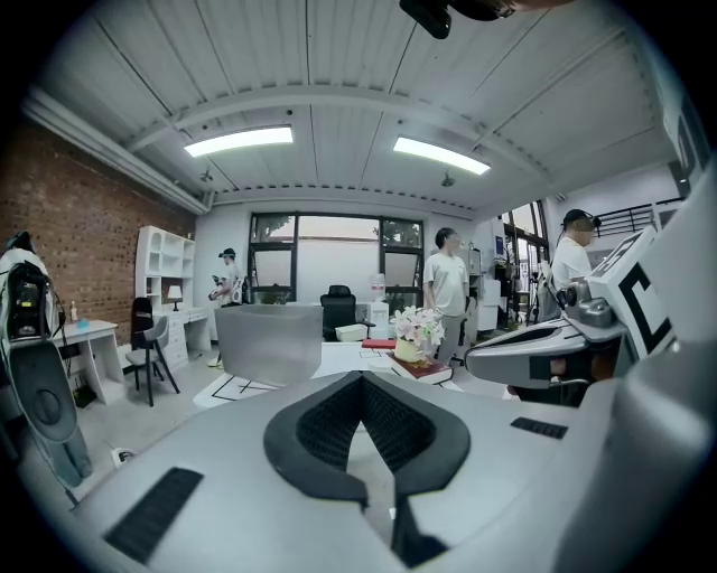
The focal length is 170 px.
Between the spot at pixel (273,291) and the spot at pixel (378,332), the one more in the foreground is the spot at pixel (378,332).
Going straight from the spot at pixel (434,323) to the spot at pixel (258,334) covers 56.8 cm.
The 3D distance between the spot at pixel (216,370) and the spot at pixel (378,332) comes to 236.4 cm.
Of the spot at pixel (216,370) and the spot at pixel (258,334), the one with the larger depth is the spot at pixel (216,370).
The camera's distance to the spot at pixel (226,318) comes out to 45.9 cm.
Measured point to point, the spot at pixel (226,318) and the spot at pixel (273,291) are 288.7 cm apart.
